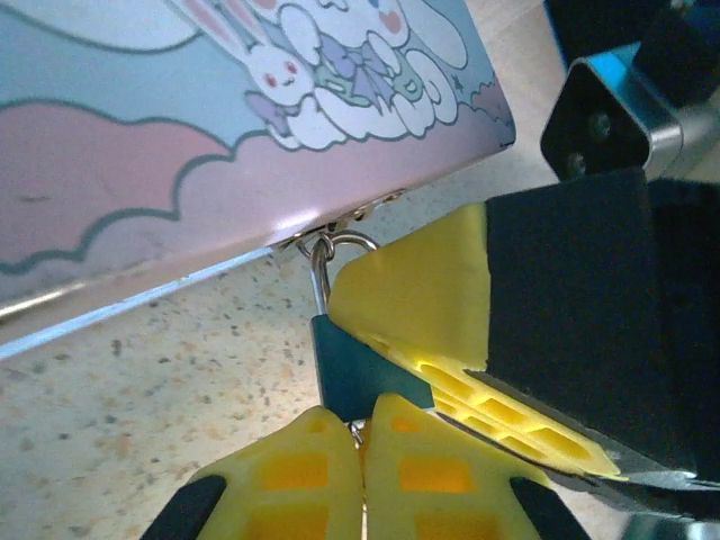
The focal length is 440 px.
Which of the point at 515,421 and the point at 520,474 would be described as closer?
the point at 520,474

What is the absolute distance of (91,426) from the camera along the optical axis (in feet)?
0.34

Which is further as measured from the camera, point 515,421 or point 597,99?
point 597,99

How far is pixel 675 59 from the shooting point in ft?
0.38

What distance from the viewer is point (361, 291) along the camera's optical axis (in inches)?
3.72

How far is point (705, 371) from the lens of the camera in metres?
0.07

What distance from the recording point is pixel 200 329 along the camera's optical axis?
0.431ft

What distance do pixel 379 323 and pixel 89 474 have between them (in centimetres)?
7.8

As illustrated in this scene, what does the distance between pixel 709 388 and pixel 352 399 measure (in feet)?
0.21

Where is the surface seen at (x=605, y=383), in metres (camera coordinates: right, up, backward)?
(0.040, -0.018, -0.070)

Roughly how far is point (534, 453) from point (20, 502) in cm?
11.3

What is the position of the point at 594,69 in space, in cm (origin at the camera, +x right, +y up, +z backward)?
(7.0, 6.0, -12.9)

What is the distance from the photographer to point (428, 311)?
83 millimetres

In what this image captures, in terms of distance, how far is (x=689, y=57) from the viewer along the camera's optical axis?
0.375 ft

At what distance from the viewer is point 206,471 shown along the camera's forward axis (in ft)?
0.21

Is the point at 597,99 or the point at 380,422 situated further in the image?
the point at 597,99

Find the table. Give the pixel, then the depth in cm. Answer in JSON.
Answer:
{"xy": [135, 416], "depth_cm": 11.2}

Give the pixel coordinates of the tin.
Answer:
(169, 146)

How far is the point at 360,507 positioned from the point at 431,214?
0.671 ft
